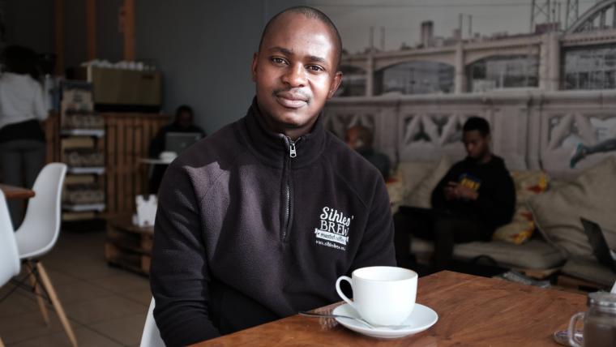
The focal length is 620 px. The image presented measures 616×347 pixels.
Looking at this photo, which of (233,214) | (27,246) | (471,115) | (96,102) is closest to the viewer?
(233,214)

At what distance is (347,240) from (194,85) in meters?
6.06

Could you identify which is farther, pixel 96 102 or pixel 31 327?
pixel 96 102

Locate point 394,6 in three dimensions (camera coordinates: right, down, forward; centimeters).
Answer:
(74, -143, 536)

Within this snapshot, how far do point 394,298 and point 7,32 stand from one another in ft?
32.9

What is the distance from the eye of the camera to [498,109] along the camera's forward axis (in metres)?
4.73

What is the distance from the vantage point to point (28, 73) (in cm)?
541

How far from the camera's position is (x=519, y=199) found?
166 inches

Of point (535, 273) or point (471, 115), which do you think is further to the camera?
point (471, 115)

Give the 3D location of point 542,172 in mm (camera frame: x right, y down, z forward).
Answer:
(1635, -8, 4336)

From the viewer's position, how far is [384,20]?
5453 millimetres

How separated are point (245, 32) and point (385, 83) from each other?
1739 millimetres

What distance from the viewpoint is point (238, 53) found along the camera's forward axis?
21.5 feet

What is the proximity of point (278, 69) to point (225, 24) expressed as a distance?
18.3 feet

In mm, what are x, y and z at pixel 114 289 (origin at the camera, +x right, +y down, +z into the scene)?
(-1351, 807, 4348)

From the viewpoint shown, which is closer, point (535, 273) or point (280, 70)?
point (280, 70)

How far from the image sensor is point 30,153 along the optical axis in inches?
215

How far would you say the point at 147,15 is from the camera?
7.66m

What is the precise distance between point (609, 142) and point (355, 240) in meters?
3.38

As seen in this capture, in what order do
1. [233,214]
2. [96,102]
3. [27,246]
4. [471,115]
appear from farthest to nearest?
[96,102], [471,115], [27,246], [233,214]

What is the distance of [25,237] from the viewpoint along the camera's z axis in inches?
130

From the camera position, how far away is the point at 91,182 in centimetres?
676

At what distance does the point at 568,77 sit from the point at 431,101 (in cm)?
114
